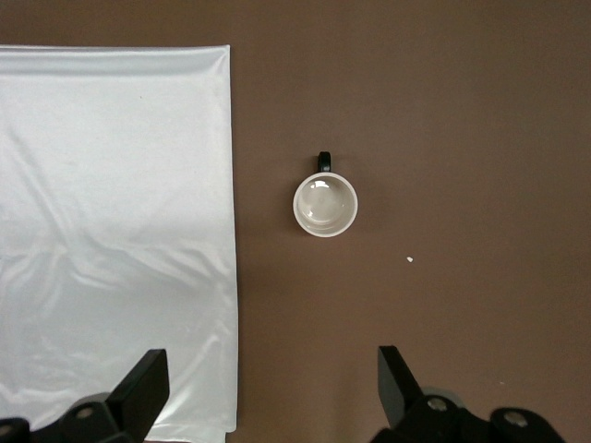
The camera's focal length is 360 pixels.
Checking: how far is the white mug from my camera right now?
Approx. 61 centimetres.
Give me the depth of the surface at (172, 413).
Approx. 66 centimetres.
